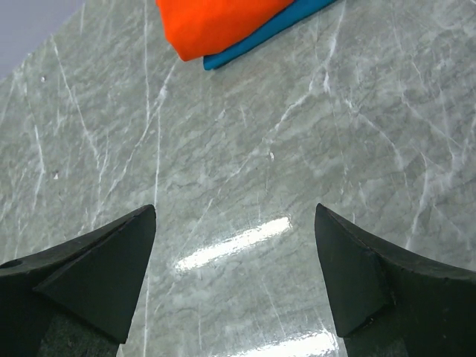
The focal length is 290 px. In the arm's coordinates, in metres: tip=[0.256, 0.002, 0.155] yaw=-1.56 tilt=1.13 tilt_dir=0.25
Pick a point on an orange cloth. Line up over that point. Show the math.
Orange cloth: at (201, 27)
Where the gripper would land: (309, 224)
Error right in the image ≈ -0.092 m
Error up in the image ≈ 0.203 m
Image right, in the arm's axes = (cos(yaw), sin(yaw)) = (cos(-1.56), sin(-1.56)) = (0.011, -1.000)
Image up, in the arm's axes = (-sin(yaw), cos(yaw)) = (1.000, 0.011)
Move = error right · image right + error up · image up = -0.092 · (0.011, -1.000) + 0.203 · (1.000, 0.011) = (0.202, 0.094) m
New position = tip + move = (0.256, 0.002) + (0.202, 0.094) = (0.458, 0.096) m
Length of the move = √(0.202² + 0.094²) = 0.223 m
Lined up before moving (within 0.02 m)? 0.223 ≥ 0.02, so no
